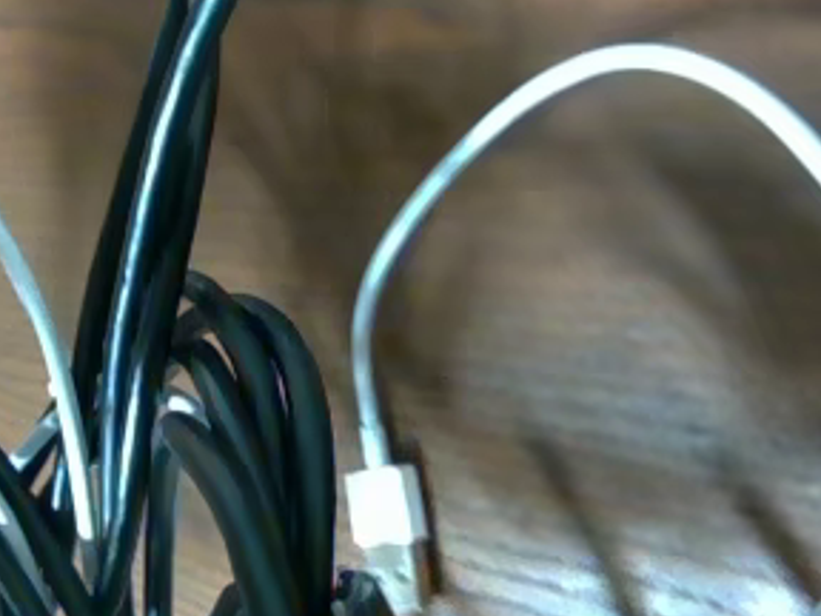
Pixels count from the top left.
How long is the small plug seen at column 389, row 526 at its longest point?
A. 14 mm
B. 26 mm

B

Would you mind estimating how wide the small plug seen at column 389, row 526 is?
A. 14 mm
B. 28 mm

A

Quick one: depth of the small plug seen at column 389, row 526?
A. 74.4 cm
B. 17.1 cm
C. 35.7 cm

B

